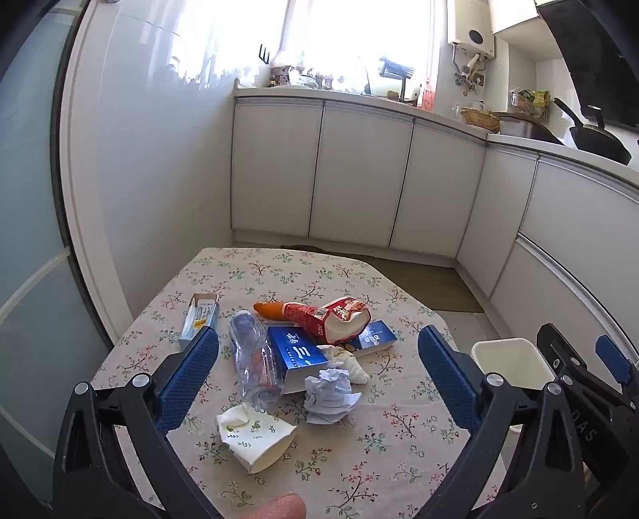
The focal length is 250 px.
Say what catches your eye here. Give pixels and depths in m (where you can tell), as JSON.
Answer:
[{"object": "window", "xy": [303, 36]}, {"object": "paper cup", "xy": [255, 439], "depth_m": 0.205}, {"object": "table", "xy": [399, 430], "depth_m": 0.262}, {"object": "bottle", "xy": [251, 355], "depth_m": 0.298}, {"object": "paper ball", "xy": [329, 393], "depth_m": 0.260}]

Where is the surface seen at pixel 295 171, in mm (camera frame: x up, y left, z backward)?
(400, 105, -1046)

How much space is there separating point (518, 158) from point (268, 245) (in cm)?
125.0

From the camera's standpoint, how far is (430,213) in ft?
3.609

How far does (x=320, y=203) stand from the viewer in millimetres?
1113

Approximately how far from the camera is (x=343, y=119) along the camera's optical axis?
0.926 m

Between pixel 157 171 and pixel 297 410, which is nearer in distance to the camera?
pixel 297 410

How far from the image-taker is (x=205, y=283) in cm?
49.6

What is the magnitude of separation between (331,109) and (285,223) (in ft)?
1.887

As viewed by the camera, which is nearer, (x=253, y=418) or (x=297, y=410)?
(x=253, y=418)

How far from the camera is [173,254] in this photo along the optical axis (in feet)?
2.283

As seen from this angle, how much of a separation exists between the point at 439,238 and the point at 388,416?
1.072 metres

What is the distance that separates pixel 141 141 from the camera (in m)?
0.437

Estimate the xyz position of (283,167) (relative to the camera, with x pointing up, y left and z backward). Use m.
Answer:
(0.416, 0.158, -1.039)

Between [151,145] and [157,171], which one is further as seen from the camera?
[157,171]

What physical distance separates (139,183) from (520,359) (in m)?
1.039

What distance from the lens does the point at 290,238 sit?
48.56 inches

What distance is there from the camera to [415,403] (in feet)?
0.986
